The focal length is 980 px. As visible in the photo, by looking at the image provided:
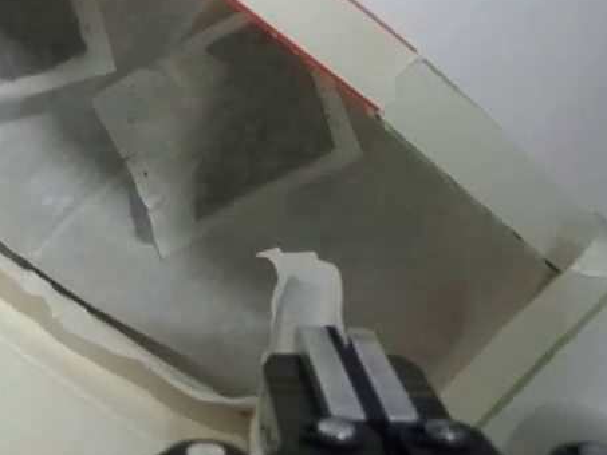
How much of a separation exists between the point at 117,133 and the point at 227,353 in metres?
0.087

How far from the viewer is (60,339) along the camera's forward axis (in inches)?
11.51

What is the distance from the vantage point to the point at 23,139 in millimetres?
311

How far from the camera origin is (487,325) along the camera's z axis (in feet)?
1.009

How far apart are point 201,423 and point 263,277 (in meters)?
0.059

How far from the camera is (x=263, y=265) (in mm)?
341

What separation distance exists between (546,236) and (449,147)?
0.125ft

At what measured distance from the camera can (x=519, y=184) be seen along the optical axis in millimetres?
279

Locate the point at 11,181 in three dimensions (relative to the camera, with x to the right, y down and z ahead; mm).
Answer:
(-96, -15, 315)

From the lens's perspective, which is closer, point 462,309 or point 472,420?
point 472,420

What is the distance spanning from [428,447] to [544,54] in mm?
301

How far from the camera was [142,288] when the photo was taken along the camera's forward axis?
1.086ft

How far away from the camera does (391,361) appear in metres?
0.157

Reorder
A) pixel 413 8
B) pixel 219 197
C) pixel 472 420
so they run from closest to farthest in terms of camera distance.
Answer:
pixel 472 420 < pixel 219 197 < pixel 413 8

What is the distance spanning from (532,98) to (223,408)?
182mm

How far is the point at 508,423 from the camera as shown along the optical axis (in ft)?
1.445

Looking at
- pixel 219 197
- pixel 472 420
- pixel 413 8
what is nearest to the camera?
pixel 472 420

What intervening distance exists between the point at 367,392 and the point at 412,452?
1.9 cm

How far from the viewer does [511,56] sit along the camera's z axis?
1.320 feet

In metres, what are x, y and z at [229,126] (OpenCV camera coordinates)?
(-0.025, -0.033, 0.324)

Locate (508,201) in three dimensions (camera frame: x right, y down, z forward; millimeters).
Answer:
(55, -7, 279)

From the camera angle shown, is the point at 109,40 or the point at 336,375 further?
the point at 109,40

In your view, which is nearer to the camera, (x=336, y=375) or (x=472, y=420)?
(x=336, y=375)
